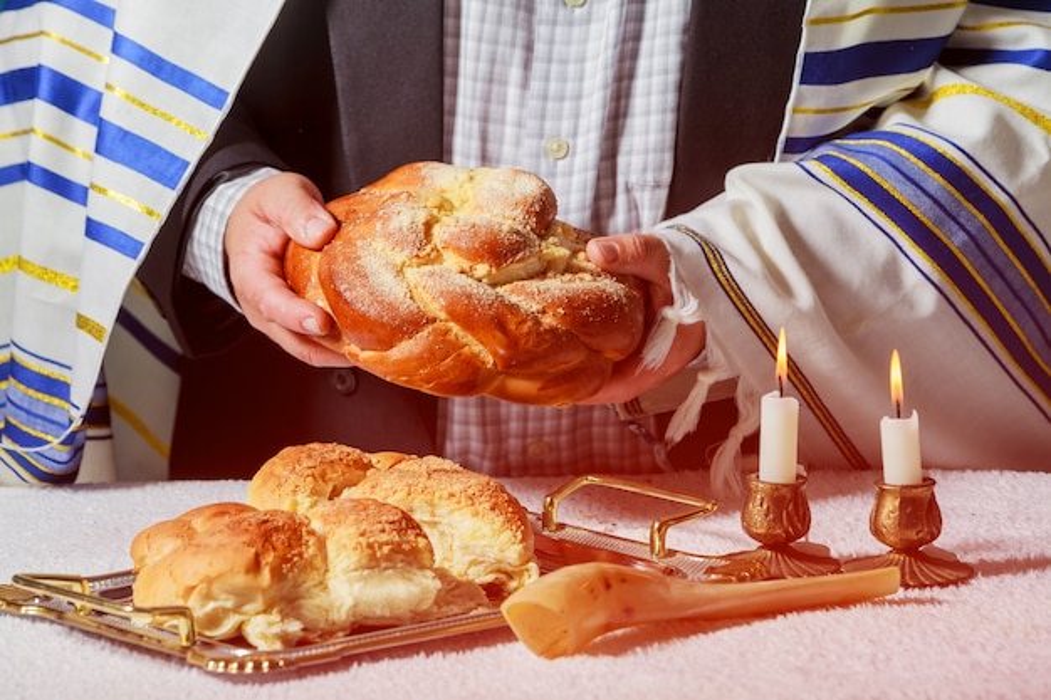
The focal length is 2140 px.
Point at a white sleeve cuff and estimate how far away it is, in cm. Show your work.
Location: (214, 234)
Endpoints: (202, 282), (235, 178)
Apparent size = √((235 − 202)² + (282 − 178)²) = 109 px
Real size ≈ 8.3 cm
Depth = focal length × real size / apparent size = 2140 × 8.3 / 109 = 163.0 cm
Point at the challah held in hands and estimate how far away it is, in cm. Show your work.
Location: (470, 287)
Endpoints: (289, 244), (638, 338)
Apparent size = √((638 − 289)² + (338 − 244)²) = 361 px
Real size ≈ 22.3 cm
Depth = focal length × real size / apparent size = 2140 × 22.3 / 361 = 132.2 cm
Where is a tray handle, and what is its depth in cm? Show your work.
Location: (103, 605)
Endpoints: (12, 576), (195, 632)
Apparent size = √((195 − 12)² + (632 − 576)²) = 191 px
Real size ≈ 10.3 cm
Depth = focal length × real size / apparent size = 2140 × 10.3 / 191 = 115.4 cm
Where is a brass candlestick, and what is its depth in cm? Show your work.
Location: (910, 536)
Endpoints: (882, 482), (937, 585)
Apparent size = √((937 − 882)² + (585 − 482)²) = 117 px
Real size ≈ 6.9 cm
Depth = focal length × real size / apparent size = 2140 × 6.9 / 117 = 126.2 cm
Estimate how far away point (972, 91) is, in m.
1.572
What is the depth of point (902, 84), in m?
1.610
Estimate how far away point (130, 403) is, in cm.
186.2
